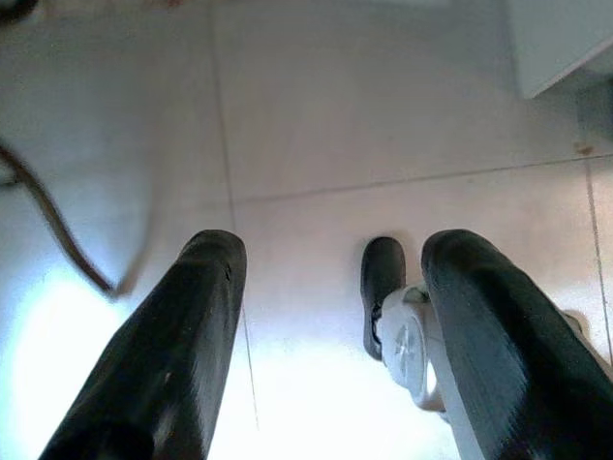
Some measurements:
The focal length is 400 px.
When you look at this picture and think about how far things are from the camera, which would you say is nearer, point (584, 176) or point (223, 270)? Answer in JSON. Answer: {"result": "point (223, 270)"}
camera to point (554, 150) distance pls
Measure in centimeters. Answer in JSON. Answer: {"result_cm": 61.9}
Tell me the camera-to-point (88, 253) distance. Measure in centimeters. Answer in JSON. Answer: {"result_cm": 65.8}
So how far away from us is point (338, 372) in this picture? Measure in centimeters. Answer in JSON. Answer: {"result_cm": 64.5}
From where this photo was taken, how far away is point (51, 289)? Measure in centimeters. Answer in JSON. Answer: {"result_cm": 66.5}
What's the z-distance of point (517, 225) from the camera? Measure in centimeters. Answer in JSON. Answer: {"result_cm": 62.5}
